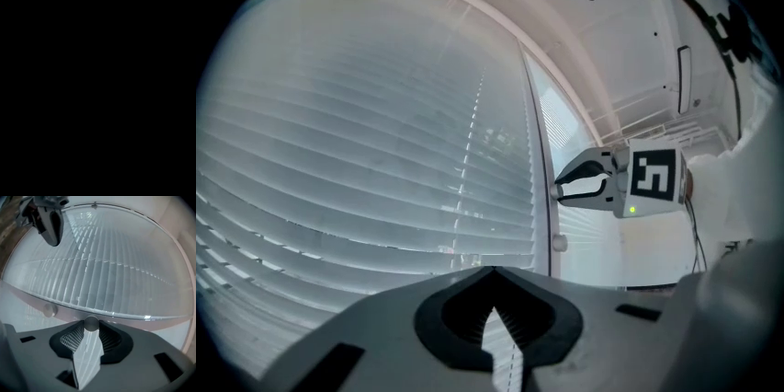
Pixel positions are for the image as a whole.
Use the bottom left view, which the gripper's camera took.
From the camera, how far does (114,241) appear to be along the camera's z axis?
189 mm

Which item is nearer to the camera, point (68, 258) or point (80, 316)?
point (80, 316)

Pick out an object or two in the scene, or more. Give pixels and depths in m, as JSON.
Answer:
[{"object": "small round knob", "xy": [91, 323], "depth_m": 0.113}]

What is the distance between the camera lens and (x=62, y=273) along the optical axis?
0.530 feet

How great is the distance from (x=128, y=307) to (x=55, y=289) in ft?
0.740

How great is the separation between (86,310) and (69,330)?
83 millimetres

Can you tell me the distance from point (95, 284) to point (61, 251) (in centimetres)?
19.8

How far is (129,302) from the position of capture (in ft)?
0.513

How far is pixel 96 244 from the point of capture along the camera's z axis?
0.183 metres

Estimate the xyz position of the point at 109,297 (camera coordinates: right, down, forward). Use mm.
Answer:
(32, 9, 157)

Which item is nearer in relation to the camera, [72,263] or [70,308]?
[70,308]

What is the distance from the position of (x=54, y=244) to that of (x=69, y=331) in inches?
7.77

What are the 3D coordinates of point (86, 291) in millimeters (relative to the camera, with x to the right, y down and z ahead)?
(-32, -6, 156)

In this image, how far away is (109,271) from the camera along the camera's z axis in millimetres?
169

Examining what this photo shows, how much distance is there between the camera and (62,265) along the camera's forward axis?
16.6 cm

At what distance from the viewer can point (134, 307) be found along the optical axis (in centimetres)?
15.5

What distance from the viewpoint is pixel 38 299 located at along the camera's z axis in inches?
4.58
